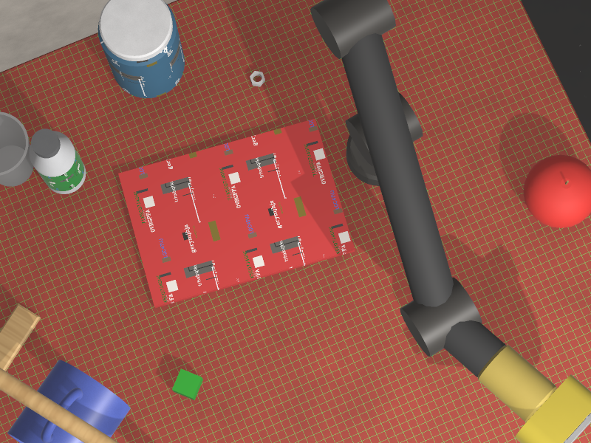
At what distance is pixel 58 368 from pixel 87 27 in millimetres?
830

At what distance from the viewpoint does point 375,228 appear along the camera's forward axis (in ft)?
5.829

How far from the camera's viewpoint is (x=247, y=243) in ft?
5.783

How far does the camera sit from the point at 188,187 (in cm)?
177.7

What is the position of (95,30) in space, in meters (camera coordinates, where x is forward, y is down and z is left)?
(2.275, -0.286, 0.300)

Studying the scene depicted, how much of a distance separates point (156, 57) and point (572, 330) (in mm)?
569

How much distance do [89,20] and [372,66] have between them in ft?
2.697

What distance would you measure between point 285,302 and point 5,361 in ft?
1.074

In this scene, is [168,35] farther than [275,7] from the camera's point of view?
No

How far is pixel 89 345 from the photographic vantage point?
1.749 m

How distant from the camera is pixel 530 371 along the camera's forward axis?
1.547 metres

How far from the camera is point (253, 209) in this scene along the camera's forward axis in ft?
5.811

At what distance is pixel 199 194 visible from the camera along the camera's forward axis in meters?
1.775

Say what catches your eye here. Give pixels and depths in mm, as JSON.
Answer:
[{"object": "bottle", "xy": [57, 161], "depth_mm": 1675}, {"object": "jar", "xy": [142, 46], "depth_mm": 1668}]

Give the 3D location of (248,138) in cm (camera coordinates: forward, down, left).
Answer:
(178.9, -9.8, 5.5)

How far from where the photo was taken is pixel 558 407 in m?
1.531
